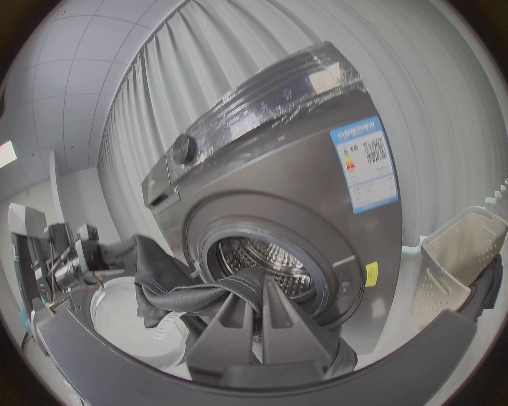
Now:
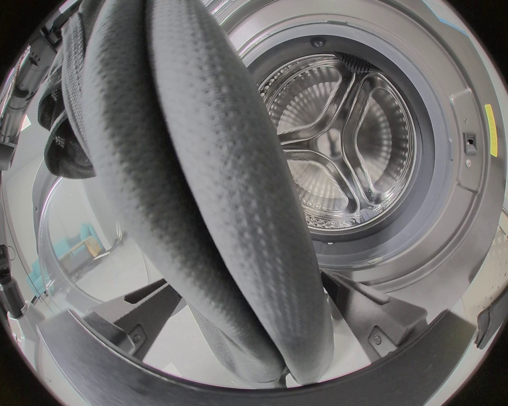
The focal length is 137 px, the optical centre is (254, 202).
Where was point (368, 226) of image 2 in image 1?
[301, 299]
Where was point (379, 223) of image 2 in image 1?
[306, 298]
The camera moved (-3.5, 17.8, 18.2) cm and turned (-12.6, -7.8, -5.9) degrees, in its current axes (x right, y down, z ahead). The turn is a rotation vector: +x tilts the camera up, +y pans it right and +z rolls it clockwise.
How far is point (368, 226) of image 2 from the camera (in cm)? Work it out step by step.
Same point in image 1: (301, 299)
Lens distortion: too large to triangulate
Depth ≈ 19.1 cm
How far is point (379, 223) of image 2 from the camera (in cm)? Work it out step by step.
Same point in image 1: (306, 298)
Lens distortion: too large to triangulate
Depth ≈ 17.5 cm
